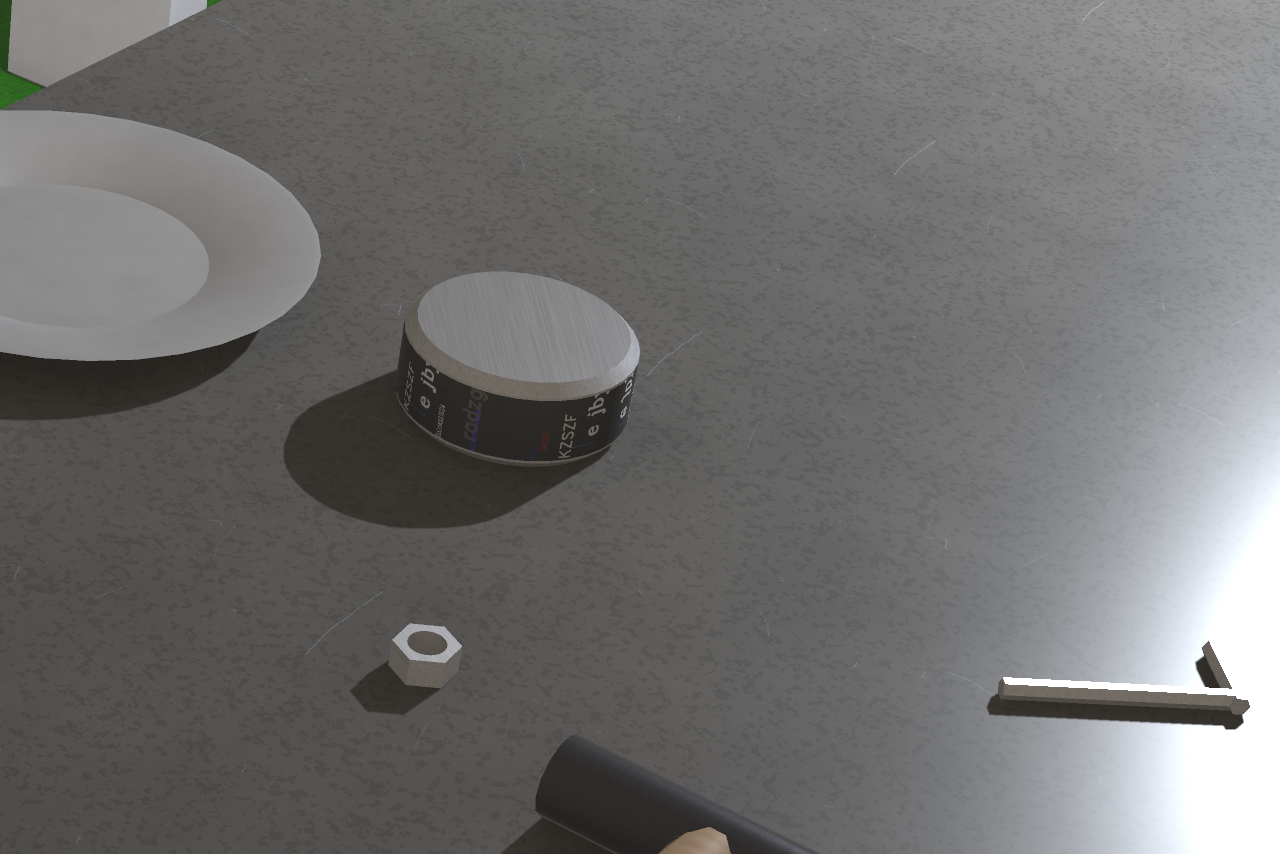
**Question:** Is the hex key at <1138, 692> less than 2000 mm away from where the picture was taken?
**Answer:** Yes.

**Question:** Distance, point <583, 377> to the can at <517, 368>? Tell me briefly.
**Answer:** Just about 23 mm.

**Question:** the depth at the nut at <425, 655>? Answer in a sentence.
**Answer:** It's about 953 mm away.

